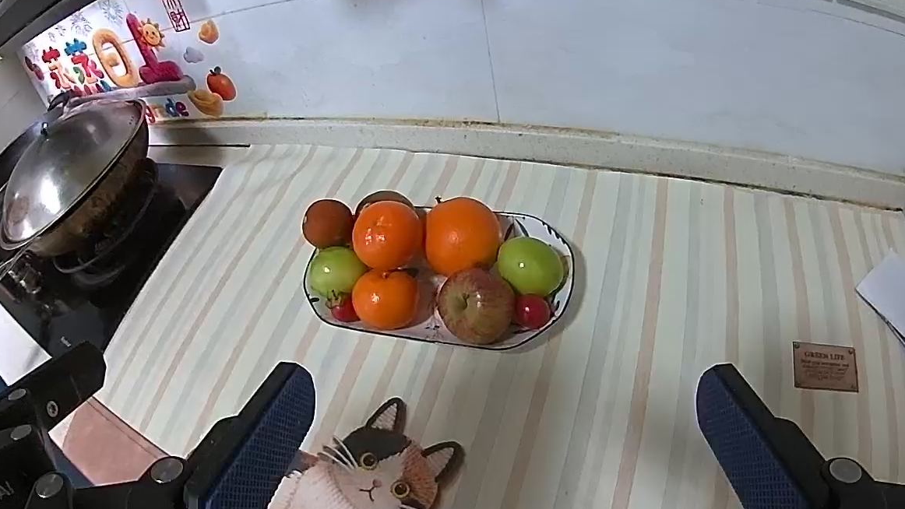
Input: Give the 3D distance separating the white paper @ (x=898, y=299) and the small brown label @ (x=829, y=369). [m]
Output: 0.128 m
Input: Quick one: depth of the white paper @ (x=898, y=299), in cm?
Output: 38.2 cm
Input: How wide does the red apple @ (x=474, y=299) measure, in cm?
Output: 6.4 cm
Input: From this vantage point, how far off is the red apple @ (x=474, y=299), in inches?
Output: 15.2 in
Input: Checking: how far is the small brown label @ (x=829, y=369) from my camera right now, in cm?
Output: 36.7 cm
